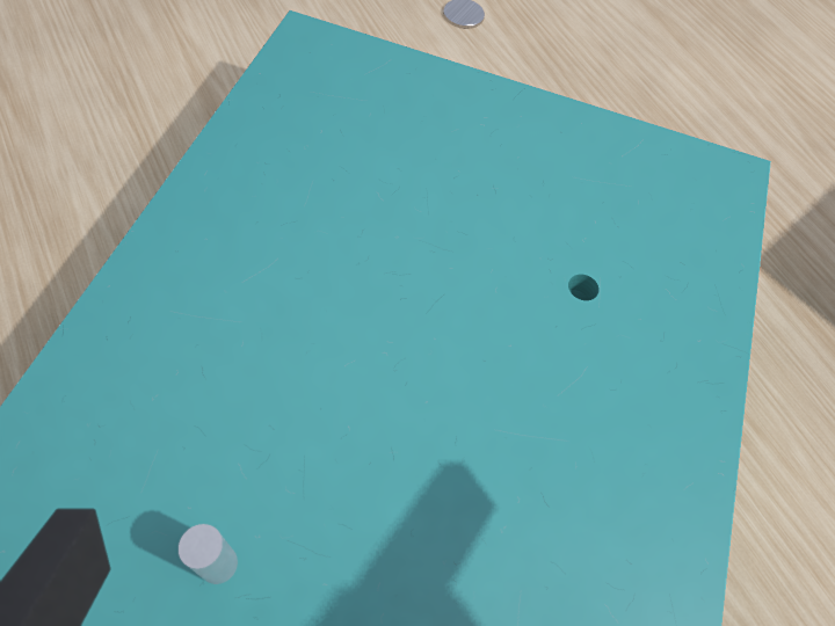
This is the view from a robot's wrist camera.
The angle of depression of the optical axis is 60 degrees.
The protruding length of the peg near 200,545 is 0.02 metres.
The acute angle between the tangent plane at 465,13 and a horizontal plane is 0 degrees.
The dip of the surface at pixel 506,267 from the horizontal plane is 0 degrees.
